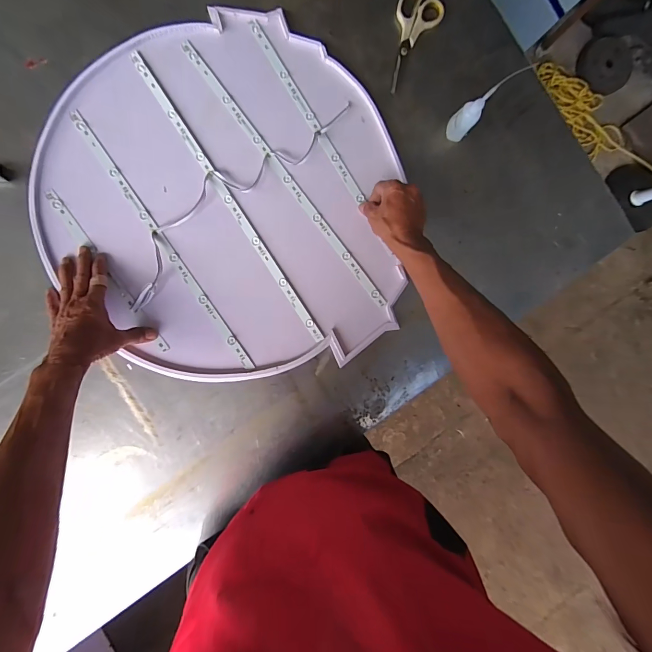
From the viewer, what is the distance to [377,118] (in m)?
0.585

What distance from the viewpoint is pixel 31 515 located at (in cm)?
30.6

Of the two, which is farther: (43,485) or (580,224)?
(580,224)

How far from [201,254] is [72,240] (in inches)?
7.26

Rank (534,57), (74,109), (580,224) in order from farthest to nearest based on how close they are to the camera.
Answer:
1. (534,57)
2. (580,224)
3. (74,109)

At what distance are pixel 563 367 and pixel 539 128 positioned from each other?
1255mm

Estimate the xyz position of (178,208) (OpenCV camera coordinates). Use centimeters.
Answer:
(-22.6, -18.0, 52.8)

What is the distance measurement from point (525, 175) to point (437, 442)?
1073 mm

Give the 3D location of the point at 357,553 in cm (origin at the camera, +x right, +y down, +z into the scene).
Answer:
(2.4, 17.6, 28.8)

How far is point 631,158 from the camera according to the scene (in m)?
1.626

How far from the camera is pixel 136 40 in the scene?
51.3 centimetres

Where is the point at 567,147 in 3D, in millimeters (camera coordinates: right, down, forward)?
(424, -317, 644)

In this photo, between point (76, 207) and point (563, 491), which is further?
point (76, 207)

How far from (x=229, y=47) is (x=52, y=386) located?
54.8cm

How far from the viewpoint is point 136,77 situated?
512mm

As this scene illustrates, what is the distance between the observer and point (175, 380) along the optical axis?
540mm

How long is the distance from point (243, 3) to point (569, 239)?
0.679 m

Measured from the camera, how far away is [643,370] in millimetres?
1578

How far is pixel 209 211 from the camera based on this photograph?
53.4cm

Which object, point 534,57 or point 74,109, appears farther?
point 534,57

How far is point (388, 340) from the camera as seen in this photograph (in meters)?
0.602

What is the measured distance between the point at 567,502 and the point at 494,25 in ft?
2.551

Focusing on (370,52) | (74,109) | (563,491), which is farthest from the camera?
(370,52)
